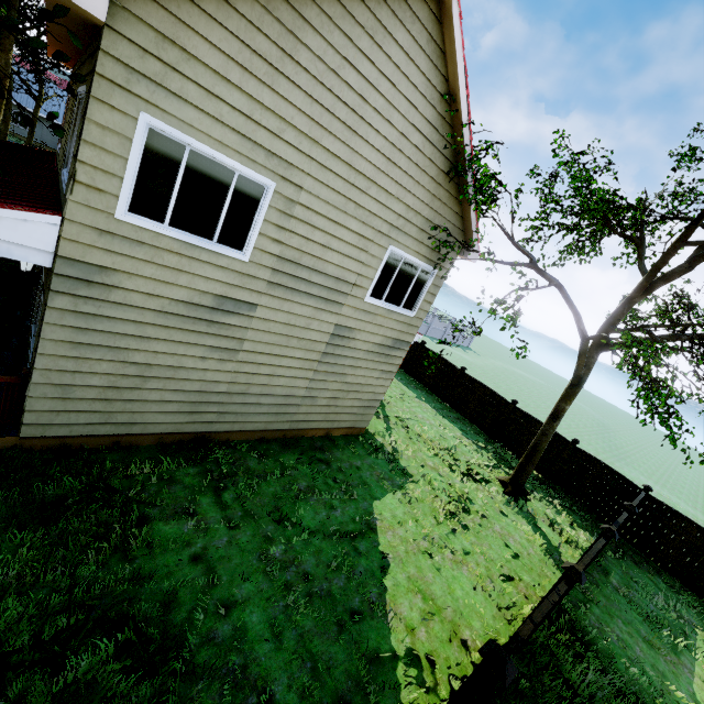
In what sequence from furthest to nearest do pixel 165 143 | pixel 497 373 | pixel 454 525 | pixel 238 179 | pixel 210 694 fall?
pixel 497 373, pixel 454 525, pixel 238 179, pixel 165 143, pixel 210 694

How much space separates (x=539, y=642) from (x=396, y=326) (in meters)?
7.00

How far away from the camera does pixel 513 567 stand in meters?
8.36

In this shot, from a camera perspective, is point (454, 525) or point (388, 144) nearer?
point (388, 144)

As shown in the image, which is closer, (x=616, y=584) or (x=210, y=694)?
(x=210, y=694)

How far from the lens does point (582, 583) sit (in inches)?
212

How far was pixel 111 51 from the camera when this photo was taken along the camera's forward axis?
407 centimetres

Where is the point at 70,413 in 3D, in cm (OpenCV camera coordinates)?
(-459, 100, 575)

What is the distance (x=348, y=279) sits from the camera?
7.73 metres

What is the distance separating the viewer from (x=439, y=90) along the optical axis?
22.2ft

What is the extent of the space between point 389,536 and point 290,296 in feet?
17.9

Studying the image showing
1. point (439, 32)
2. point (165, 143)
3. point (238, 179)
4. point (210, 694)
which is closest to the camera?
point (210, 694)

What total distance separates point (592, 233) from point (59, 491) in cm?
1480

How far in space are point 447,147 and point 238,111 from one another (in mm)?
4071

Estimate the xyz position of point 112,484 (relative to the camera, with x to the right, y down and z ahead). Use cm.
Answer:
(-390, 216, 573)

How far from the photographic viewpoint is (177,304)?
589 cm

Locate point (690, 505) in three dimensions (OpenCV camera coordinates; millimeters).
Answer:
(21171, 9604, 22031)

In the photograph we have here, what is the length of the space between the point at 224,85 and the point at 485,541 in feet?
34.7

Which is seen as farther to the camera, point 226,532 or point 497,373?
point 497,373

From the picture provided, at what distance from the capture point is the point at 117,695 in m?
3.64

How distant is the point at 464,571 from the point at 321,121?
359 inches

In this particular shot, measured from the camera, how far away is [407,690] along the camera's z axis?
4.89 meters

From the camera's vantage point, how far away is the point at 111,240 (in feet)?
16.2
